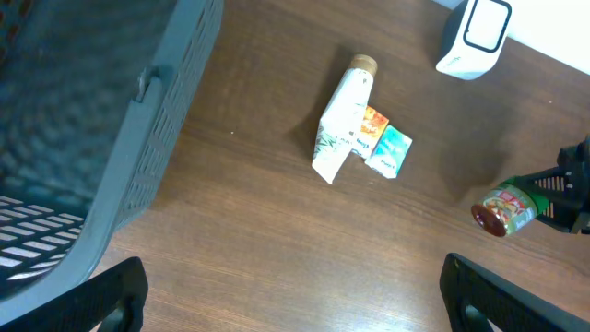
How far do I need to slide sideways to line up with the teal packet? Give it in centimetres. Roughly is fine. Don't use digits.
right: fifteen centimetres
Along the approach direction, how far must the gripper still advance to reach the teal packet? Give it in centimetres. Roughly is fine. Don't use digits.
thirty-seven centimetres
